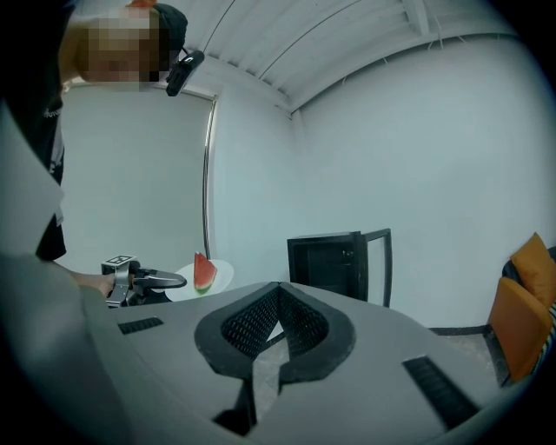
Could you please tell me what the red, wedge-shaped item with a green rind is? A slice of watermelon
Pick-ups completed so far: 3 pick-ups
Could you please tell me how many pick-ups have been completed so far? So far, 3 pick-ups have been completed.
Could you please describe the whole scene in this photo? A wide-angle view from a gripper shows a plain room with pale walls and a white ceiling. A person stands at the left holding a gripper-like device near a slice of watermelon on a white round surface. A black cabinet-like appliance with its door open stands against the wall, and an orange seat with a cushion is at the right.
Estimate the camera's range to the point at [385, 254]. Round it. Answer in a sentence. The point at [385, 254] lies at roughly 0.71 m from the camera.
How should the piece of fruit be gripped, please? Gently, without squeezing the soft flesh
